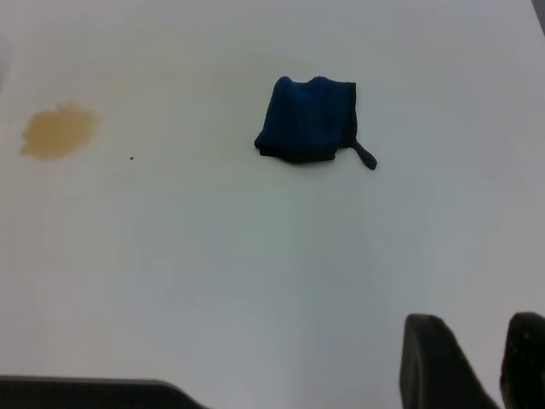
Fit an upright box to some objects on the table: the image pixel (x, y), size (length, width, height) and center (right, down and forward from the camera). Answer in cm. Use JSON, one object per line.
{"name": "dark blue cloth", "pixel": [305, 122], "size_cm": [13.0, 11.8, 1.9], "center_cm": [4.4, -9.9, 60.7]}

